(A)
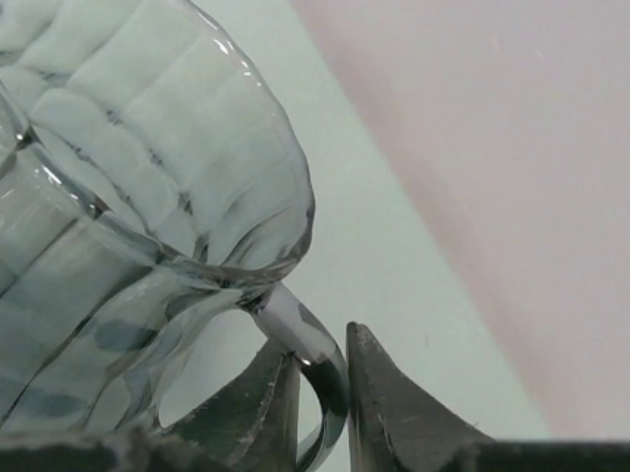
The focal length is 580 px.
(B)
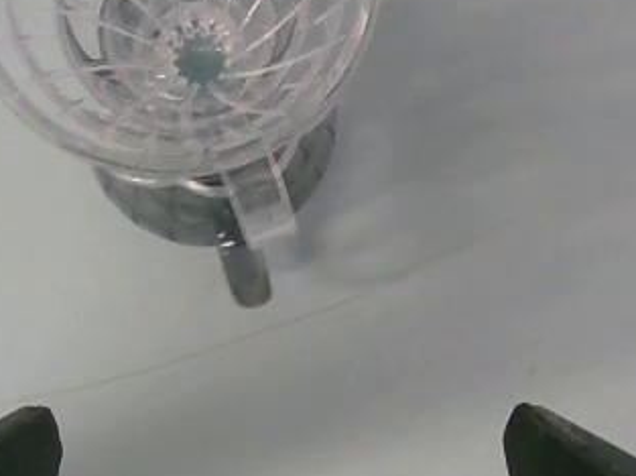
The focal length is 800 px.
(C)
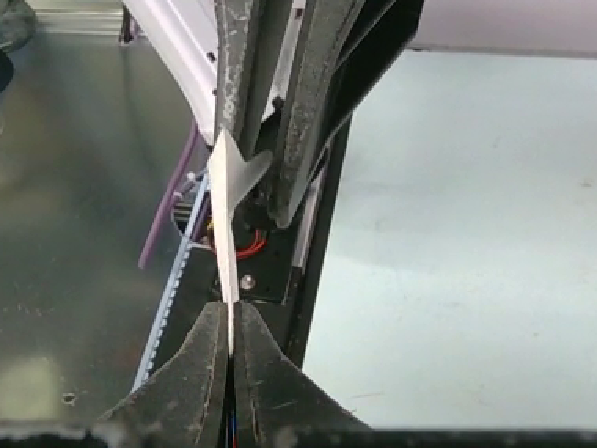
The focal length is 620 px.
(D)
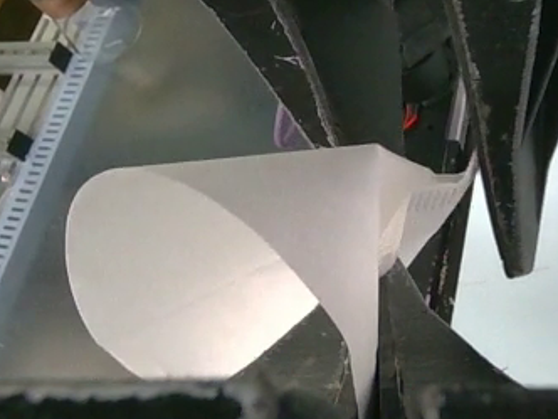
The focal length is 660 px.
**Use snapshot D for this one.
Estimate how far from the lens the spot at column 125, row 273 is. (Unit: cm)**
14.8 cm

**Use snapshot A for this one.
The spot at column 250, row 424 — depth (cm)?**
8.2 cm

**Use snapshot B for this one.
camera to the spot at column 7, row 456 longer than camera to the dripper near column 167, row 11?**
No

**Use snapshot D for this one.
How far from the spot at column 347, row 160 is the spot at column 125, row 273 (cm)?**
5.3 cm

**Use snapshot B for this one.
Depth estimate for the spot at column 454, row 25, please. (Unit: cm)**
38.5 cm

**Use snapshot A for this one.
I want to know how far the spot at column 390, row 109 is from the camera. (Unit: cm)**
34.1 cm

